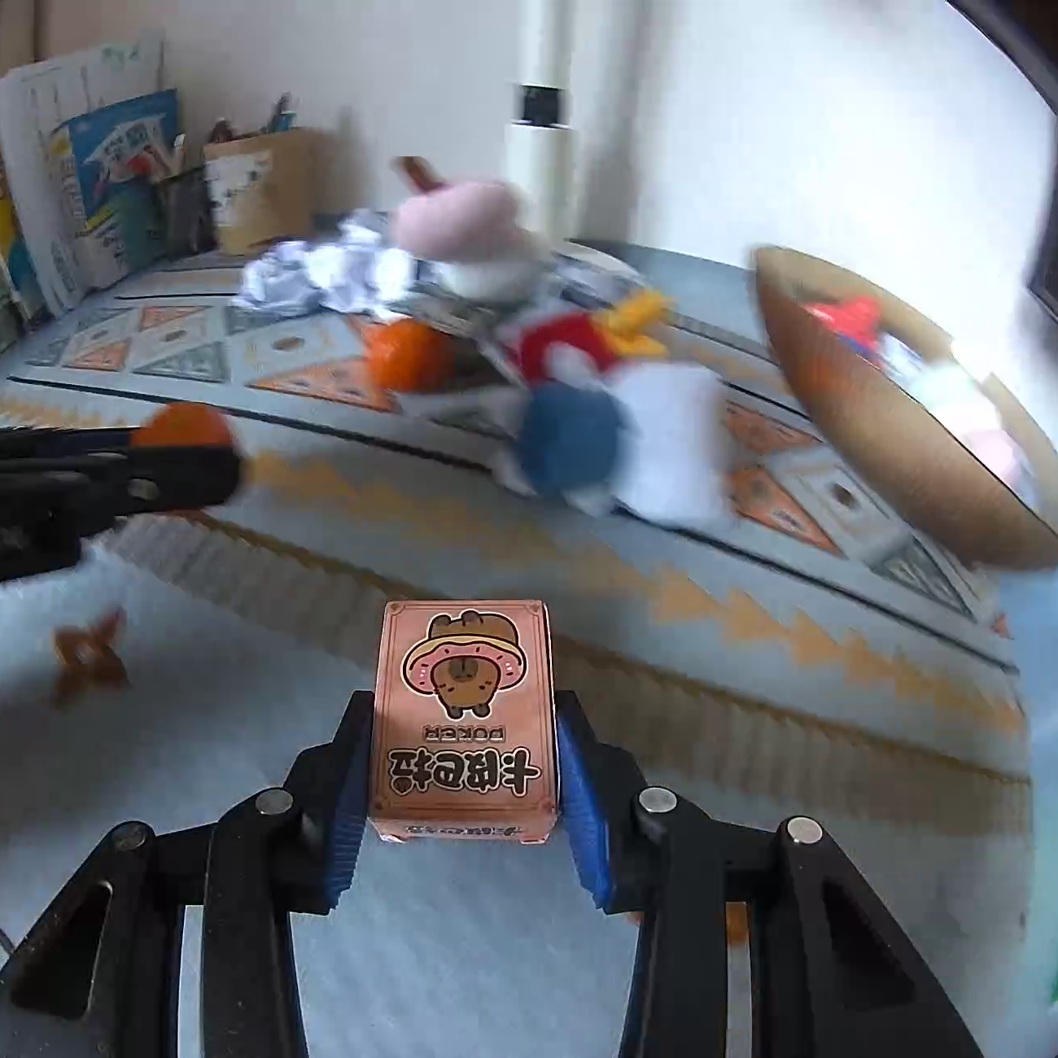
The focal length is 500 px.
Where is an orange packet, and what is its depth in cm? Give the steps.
Location: (463, 732)
Edge pixels: (374, 721), (553, 721)
Size in pixels = 553 − 374 = 179 px
True size ≈ 4.0 cm
Distance = focal length × true size ÷ size in pixels = 500 × 4.0 ÷ 179 = 11.2 cm
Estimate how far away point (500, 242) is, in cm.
17.0
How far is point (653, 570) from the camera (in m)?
0.16
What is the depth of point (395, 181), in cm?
35.8
